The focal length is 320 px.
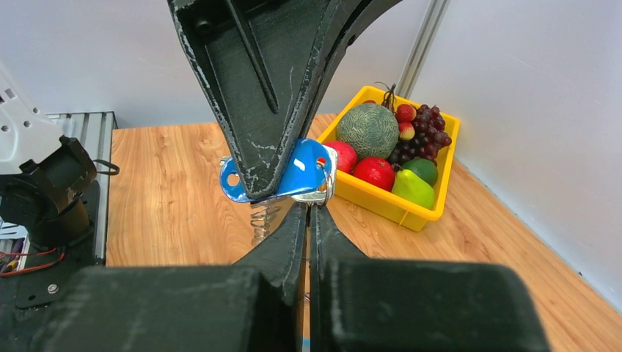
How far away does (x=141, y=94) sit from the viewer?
642 mm

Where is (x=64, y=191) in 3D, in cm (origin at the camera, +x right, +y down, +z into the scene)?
(-26.7, 1.9, 34.1)

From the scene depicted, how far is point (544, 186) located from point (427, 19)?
464 millimetres

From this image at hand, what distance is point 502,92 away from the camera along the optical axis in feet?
2.116

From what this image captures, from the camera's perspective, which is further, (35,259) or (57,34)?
(57,34)

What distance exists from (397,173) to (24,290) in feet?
1.710

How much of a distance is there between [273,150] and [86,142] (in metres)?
0.585

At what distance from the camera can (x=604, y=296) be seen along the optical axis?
52.3 cm

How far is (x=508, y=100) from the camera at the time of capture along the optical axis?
2.081 ft

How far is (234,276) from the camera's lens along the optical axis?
0.111 ft

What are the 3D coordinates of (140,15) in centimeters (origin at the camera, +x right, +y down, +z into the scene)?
(-29.5, -27.9, 54.9)

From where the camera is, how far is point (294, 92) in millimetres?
125

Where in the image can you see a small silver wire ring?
[327, 192]

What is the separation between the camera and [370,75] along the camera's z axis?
826 mm

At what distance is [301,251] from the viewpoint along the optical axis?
3.73 inches

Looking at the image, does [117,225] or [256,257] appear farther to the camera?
[117,225]

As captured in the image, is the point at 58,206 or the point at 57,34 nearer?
the point at 58,206

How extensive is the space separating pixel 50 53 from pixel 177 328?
0.706 m
